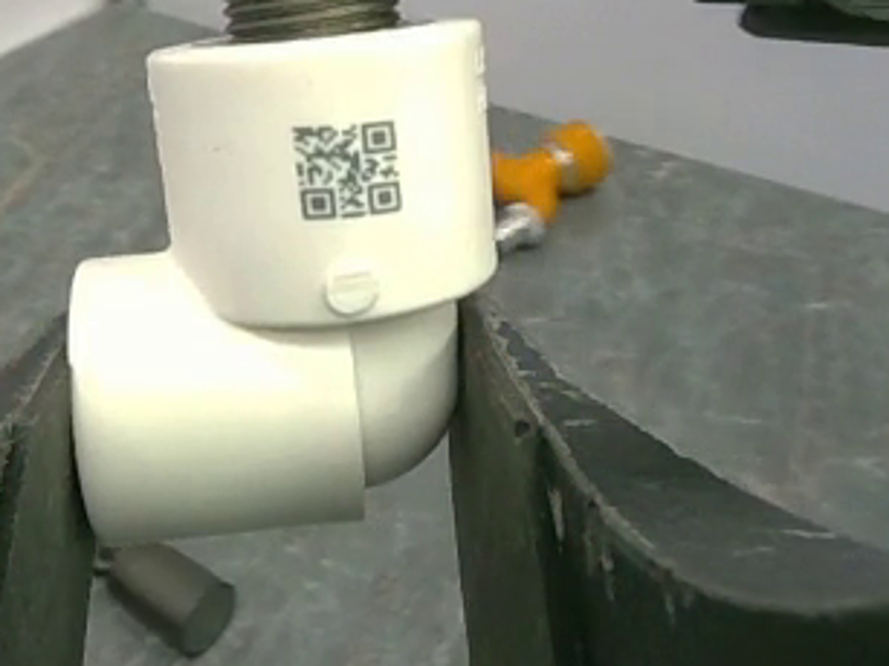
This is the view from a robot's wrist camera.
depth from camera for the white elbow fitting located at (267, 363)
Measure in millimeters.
About 124 millimeters.
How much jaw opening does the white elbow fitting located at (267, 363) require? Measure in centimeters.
It's about 4.7 centimeters across.
